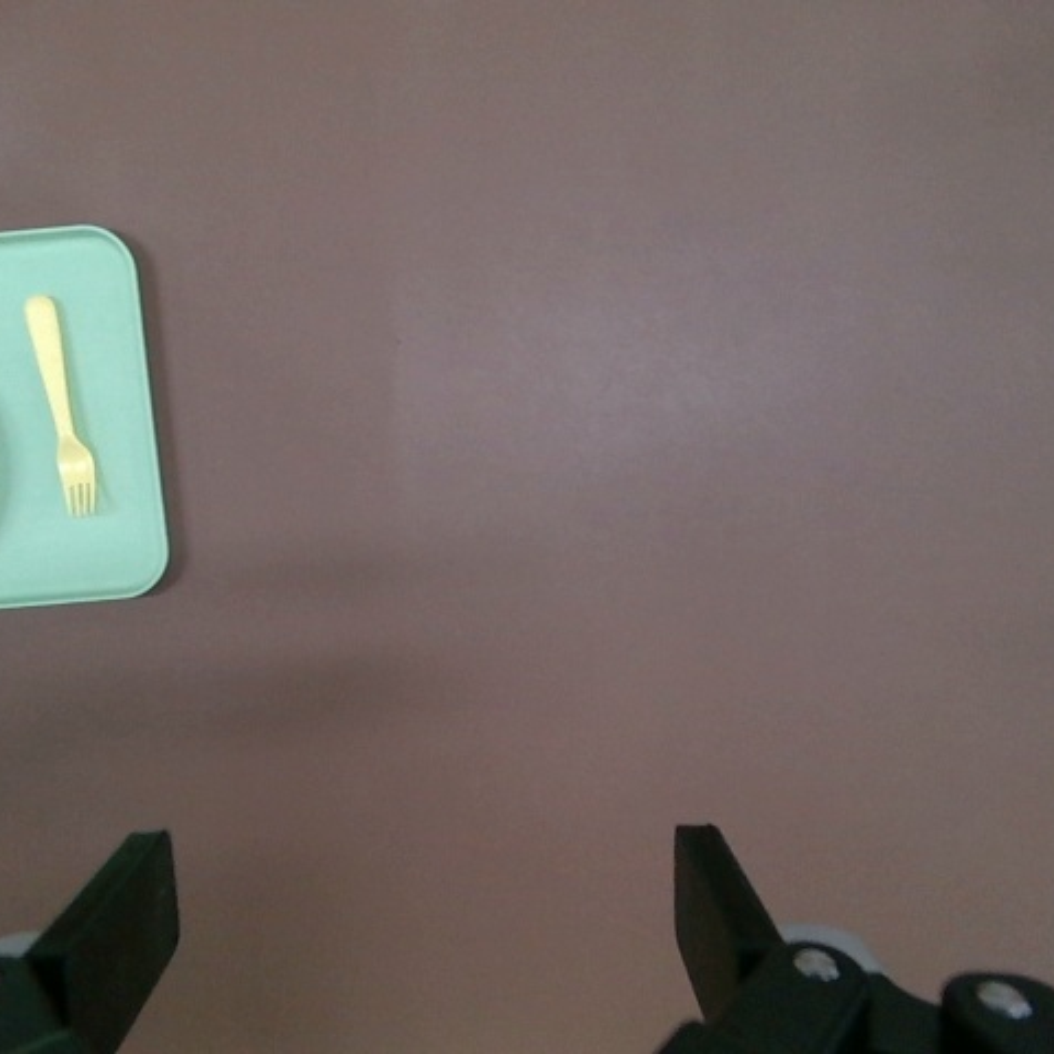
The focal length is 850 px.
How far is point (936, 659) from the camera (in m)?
0.63
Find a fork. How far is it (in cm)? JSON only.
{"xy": [45, 328], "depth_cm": 60.1}
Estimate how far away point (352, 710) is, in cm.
63.3
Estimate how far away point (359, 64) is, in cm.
59.2
